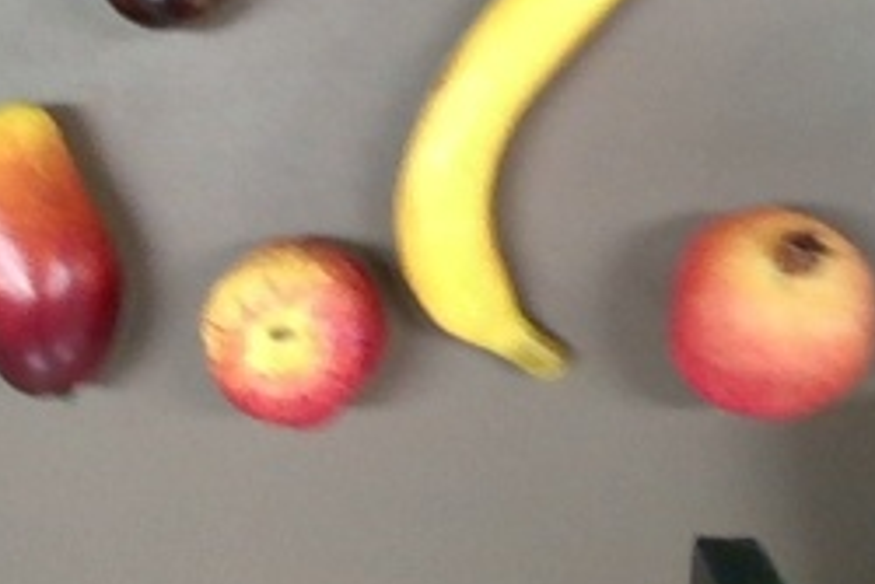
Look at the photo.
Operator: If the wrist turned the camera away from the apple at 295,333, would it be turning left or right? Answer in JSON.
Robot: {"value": "right"}
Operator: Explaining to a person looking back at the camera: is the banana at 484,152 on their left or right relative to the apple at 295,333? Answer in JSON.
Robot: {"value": "left"}
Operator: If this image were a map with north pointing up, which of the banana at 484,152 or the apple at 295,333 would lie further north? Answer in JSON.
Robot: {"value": "the banana"}
